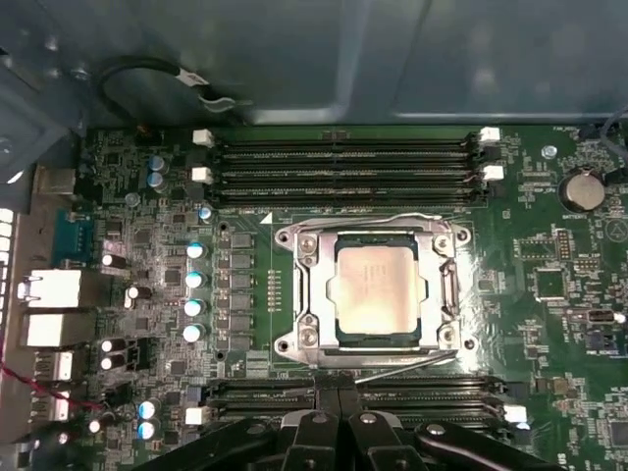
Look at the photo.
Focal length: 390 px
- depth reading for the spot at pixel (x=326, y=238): 7.8 inches
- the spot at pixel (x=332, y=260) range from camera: 7.7 inches
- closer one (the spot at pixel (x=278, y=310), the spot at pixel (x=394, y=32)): the spot at pixel (x=394, y=32)
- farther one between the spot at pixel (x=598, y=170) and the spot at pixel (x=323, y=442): the spot at pixel (x=598, y=170)
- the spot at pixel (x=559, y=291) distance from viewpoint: 7.9 inches
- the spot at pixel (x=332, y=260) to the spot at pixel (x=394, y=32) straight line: 4.1 inches
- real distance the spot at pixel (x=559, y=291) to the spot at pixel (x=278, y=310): 5.8 inches
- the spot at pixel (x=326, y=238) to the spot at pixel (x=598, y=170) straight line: 6.1 inches
